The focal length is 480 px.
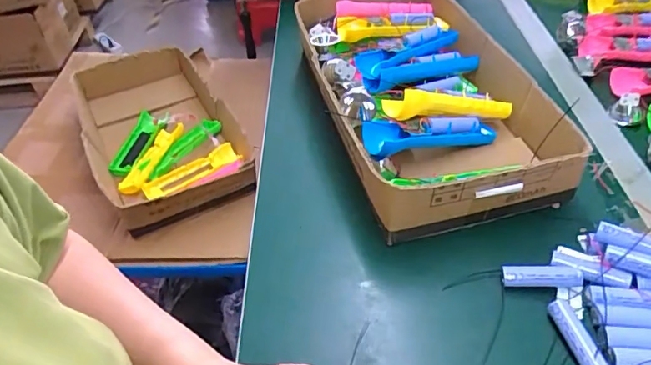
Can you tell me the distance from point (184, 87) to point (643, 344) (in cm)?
87.9

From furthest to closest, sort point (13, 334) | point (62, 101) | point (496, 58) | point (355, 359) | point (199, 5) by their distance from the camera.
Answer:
point (199, 5)
point (62, 101)
point (496, 58)
point (355, 359)
point (13, 334)

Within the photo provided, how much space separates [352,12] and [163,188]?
409mm

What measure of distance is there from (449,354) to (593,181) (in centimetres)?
27.3

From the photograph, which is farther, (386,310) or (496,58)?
(496,58)

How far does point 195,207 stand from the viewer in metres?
0.755

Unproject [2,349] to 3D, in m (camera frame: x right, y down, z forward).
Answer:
(-0.121, 0.063, 0.182)

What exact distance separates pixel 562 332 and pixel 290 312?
9.17 inches

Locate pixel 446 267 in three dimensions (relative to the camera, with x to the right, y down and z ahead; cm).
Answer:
(11.6, 8.1, 46.1)

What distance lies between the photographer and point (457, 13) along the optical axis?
672 mm

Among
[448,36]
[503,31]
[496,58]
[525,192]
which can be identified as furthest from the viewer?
[503,31]

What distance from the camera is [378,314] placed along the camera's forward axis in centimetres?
43.0

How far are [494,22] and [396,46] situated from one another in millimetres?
246

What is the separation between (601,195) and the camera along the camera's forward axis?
1.696ft

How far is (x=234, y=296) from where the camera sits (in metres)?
0.930

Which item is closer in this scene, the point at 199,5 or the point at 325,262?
the point at 325,262

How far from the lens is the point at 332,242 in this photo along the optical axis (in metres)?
0.519

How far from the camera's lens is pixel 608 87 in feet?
2.215

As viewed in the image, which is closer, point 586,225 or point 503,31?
point 586,225

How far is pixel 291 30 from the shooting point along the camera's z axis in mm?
758

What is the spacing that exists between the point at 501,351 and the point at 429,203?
0.138m

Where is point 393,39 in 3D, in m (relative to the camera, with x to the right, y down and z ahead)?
(0.094, -0.197, 0.666)

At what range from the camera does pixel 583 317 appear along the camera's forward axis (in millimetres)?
416
